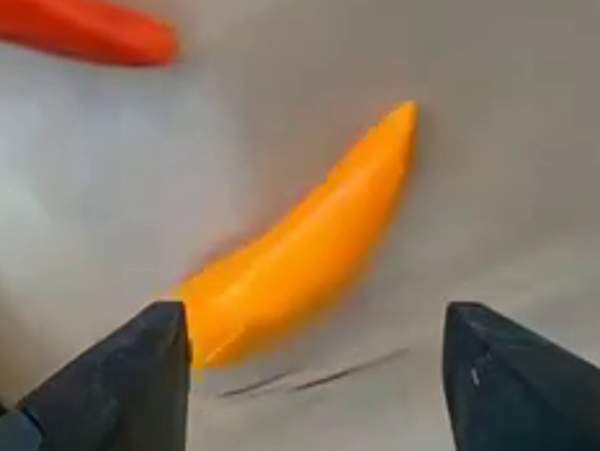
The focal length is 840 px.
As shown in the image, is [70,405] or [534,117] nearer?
[70,405]

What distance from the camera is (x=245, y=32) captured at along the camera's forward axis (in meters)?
0.117

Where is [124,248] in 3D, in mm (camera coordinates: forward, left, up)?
(137, 29, -4)

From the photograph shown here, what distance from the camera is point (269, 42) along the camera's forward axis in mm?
118

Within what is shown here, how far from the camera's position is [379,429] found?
0.495 ft

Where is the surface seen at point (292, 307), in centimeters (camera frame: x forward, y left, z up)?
(12.7, 0.1, -1.2)

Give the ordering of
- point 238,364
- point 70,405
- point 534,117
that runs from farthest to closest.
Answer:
point 238,364 > point 534,117 > point 70,405

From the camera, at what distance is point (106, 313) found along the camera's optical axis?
0.473ft

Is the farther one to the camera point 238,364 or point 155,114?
point 238,364

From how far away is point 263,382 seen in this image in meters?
0.148

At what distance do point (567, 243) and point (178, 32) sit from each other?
0.217 feet

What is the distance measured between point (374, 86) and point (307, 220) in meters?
0.022

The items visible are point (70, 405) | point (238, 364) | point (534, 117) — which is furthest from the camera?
point (238, 364)

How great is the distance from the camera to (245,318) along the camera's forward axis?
0.128 metres

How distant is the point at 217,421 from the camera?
0.504 ft

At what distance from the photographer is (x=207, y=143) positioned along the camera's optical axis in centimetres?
12.6

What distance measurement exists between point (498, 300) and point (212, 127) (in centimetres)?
5.3

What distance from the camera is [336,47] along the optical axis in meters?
0.117

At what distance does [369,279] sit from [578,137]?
0.126 feet

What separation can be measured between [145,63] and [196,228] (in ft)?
0.099

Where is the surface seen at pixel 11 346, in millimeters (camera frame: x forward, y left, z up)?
(150, 53, -22)

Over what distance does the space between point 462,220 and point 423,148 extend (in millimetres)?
13

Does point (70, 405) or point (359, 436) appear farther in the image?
point (359, 436)
